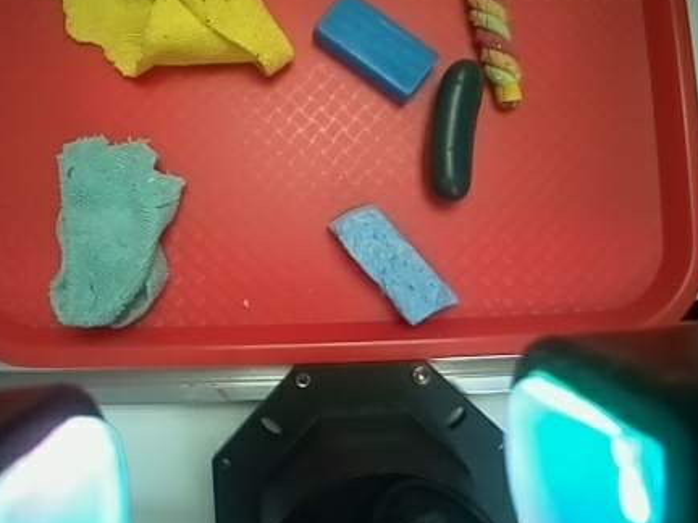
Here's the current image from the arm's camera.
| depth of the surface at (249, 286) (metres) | 0.27 |
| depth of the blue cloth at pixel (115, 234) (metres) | 0.25 |
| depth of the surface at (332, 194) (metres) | 0.28 |
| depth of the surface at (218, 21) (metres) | 0.25 |
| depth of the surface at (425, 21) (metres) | 0.28 |
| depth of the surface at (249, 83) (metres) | 0.27 |
